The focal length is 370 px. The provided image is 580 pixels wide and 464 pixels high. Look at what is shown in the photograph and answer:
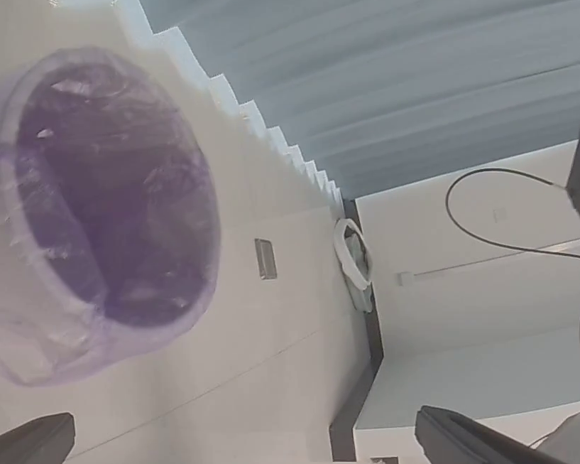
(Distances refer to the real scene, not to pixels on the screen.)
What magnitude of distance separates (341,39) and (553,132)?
60.42 inches

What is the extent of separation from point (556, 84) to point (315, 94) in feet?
3.183

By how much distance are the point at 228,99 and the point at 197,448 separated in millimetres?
961

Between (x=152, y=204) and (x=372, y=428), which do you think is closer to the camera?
(x=152, y=204)

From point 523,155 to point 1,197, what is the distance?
2.539m

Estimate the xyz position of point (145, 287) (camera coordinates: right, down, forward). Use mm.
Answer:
(-117, 45, 284)

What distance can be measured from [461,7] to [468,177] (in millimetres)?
1574

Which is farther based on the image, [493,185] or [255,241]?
[493,185]

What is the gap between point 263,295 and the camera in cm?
100.3

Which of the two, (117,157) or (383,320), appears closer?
(117,157)

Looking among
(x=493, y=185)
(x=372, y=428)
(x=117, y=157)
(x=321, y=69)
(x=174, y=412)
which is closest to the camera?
(x=117, y=157)

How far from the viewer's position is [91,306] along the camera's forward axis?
19.4 cm

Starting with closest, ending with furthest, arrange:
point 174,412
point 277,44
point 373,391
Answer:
point 174,412, point 277,44, point 373,391

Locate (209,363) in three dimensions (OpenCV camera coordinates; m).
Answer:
(-0.155, 0.258, 0.685)

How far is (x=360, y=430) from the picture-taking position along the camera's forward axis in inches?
49.49

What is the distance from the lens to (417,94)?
124.1cm

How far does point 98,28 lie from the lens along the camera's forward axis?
593mm

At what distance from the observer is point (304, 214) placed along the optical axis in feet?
5.121

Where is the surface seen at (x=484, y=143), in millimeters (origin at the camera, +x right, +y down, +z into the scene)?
(1015, -455, 1805)

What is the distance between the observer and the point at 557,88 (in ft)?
4.134

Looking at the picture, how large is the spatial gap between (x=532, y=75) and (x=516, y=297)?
4.535 feet

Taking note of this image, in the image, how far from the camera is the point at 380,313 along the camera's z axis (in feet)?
7.683

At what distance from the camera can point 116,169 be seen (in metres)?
0.342
